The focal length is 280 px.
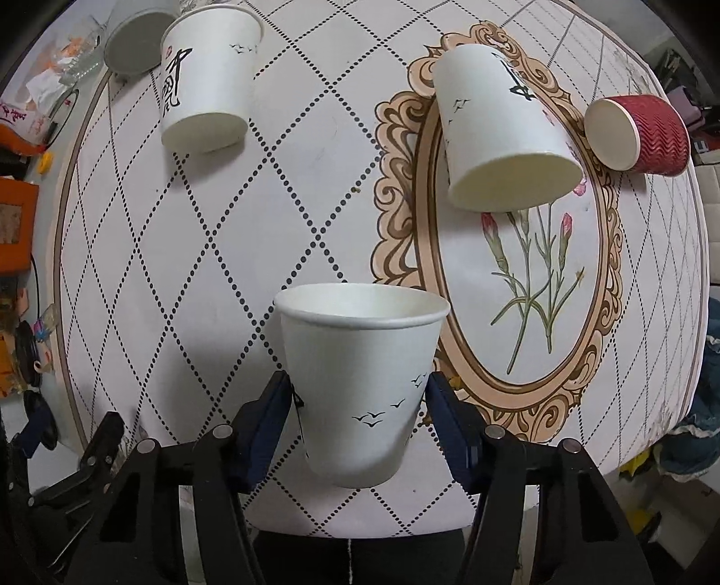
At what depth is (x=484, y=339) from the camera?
0.157 meters

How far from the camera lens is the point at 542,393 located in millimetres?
161

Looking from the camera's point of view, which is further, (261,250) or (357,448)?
(261,250)

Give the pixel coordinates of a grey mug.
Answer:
(134, 40)

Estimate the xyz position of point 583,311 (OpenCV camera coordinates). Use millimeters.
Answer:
(168, 5, 155)

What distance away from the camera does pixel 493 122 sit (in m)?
0.088

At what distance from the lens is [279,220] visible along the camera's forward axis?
150 millimetres

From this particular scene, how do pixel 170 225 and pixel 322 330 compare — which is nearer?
pixel 322 330

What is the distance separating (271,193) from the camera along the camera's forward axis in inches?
5.84

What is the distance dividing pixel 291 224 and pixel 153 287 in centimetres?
11.0

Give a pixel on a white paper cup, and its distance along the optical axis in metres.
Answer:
(360, 383), 0.089 metres

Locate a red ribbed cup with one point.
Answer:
[638,134]

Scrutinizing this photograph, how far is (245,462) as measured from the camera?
63 mm

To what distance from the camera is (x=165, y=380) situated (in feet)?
0.524

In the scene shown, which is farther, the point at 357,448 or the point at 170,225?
the point at 170,225

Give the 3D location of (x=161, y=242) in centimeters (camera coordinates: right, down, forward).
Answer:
(-13.4, -4.2, 15.1)

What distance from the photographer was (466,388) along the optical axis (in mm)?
160

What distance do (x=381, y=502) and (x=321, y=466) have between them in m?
0.100

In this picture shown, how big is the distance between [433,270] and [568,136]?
171 millimetres

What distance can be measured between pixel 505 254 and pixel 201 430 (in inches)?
9.42
